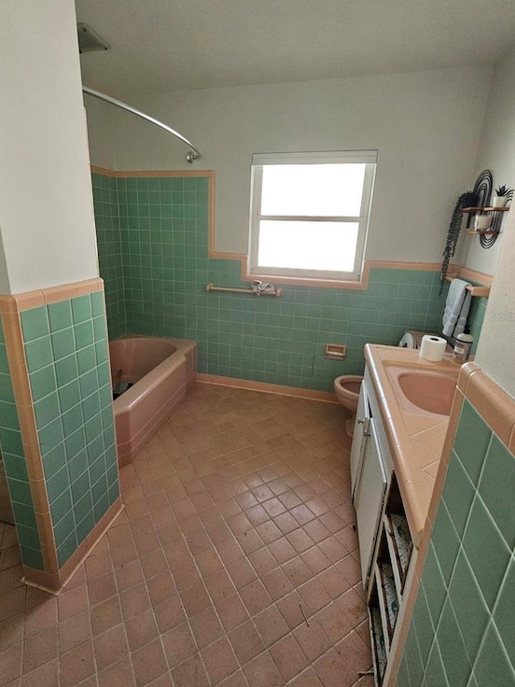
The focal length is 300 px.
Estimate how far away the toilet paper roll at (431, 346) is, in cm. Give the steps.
Endpoints: (435, 336), (430, 361)
True size ≈ 13.8 cm
Size in pixels = √((435 - 430)² + (361 - 336)²) = 25 px
Depth = focal length × true size / size in pixels = 300 × 13.8 / 25 = 165.6 cm
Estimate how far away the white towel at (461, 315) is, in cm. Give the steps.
Endpoints: (466, 285), (457, 336)
True size ≈ 29.8 cm
Size in pixels = √((466 - 457)² + (336 - 285)²) = 52 px
Depth = focal length × true size / size in pixels = 300 × 29.8 / 52 = 171.9 cm
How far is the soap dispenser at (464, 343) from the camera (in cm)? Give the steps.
Endpoints: (466, 327), (457, 361)
True size ≈ 17.8 cm
Size in pixels = √((466 - 457)² + (361 - 327)²) = 35 px
Depth = focal length × true size / size in pixels = 300 × 17.8 / 35 = 152.6 cm
